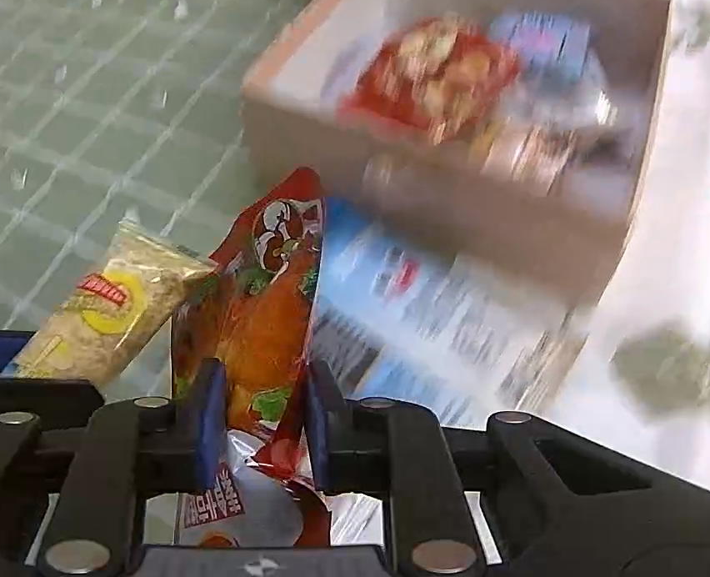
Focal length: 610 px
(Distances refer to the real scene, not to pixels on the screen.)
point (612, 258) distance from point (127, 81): 13.5 inches.
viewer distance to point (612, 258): 10.1 inches.
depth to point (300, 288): 5.6 inches.
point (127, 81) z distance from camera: 16.0 inches.
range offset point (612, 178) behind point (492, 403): 2.8 inches.
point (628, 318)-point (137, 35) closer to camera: Point (628, 318).
